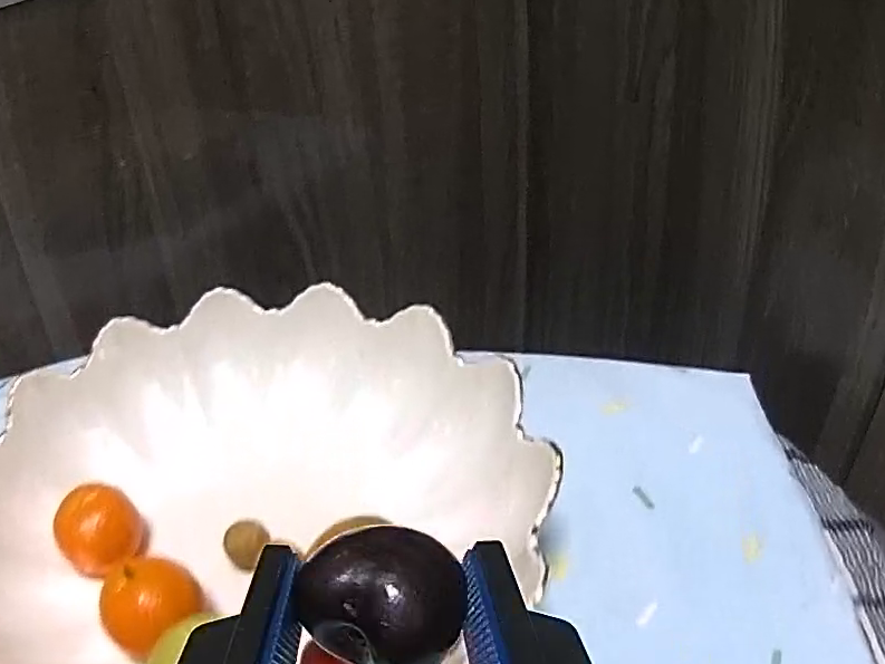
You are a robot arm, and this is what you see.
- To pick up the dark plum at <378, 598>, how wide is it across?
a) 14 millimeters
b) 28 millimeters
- b
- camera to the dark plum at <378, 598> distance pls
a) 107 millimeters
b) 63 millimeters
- a
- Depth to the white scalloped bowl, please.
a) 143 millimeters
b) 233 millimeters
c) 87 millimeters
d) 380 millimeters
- d
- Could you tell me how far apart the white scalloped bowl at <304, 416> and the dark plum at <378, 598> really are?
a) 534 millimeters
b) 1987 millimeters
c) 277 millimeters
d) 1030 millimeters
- c
